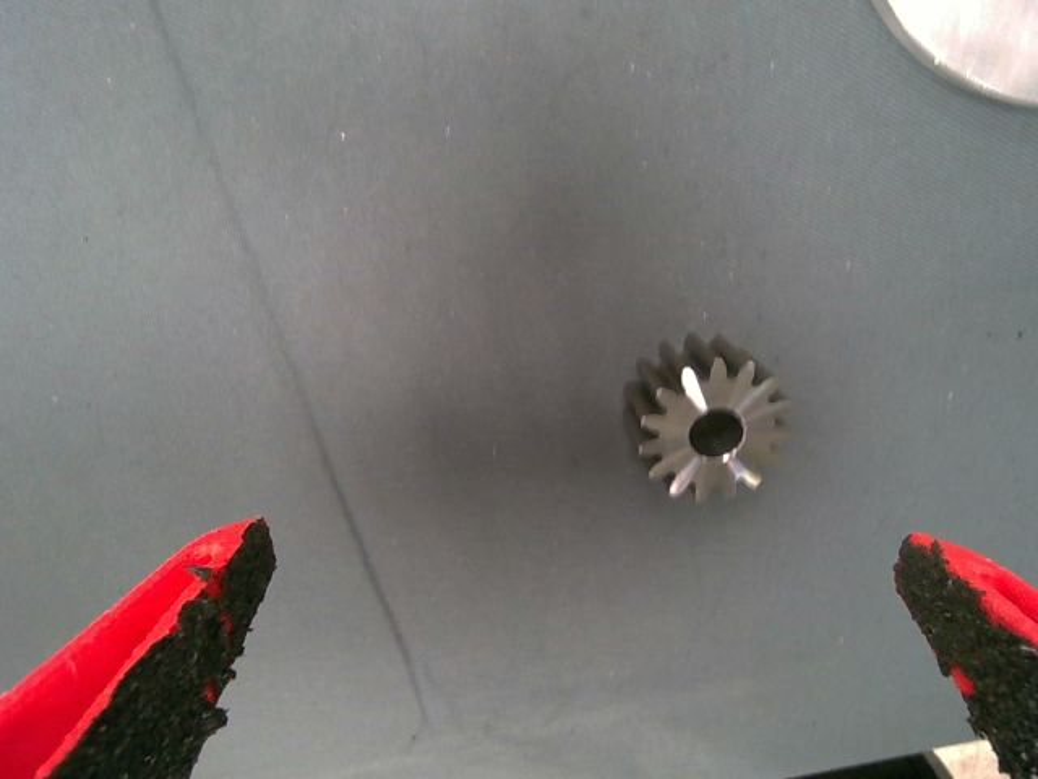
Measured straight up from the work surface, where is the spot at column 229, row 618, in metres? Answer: Its height is 0.114 m.
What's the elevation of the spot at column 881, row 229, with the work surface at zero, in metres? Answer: Its height is 0.000 m.
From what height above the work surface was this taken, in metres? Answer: It's 0.180 m up.
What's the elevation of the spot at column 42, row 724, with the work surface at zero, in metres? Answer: Its height is 0.133 m.
